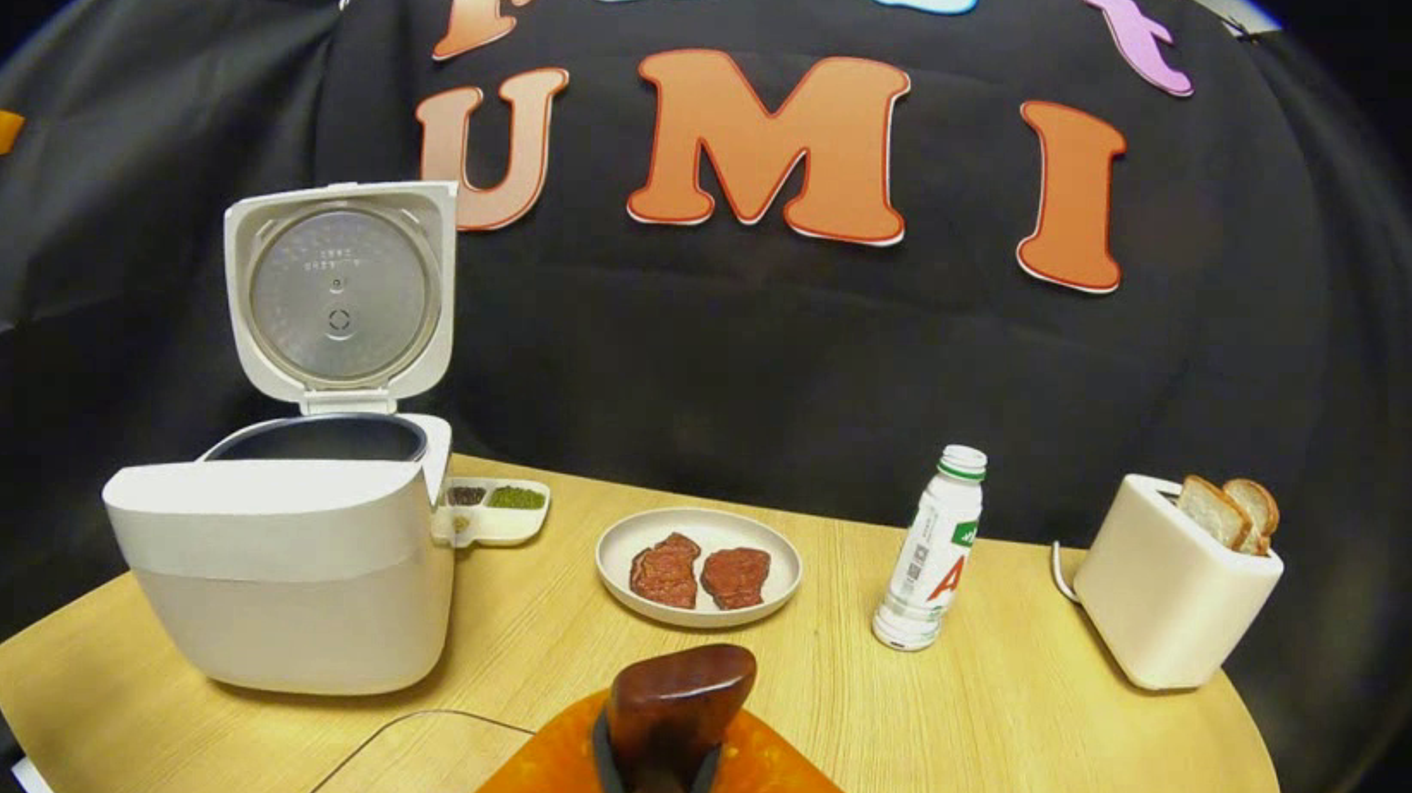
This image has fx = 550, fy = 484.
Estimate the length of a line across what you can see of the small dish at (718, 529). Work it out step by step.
Physical span ≈ 20.6 cm
Edge pixels: (597, 559), (801, 576)
Span in pixels = √((801 - 597)² + (576 - 559)²) = 205 px
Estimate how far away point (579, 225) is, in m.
0.732
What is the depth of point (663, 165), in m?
0.666
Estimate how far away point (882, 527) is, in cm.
67.2
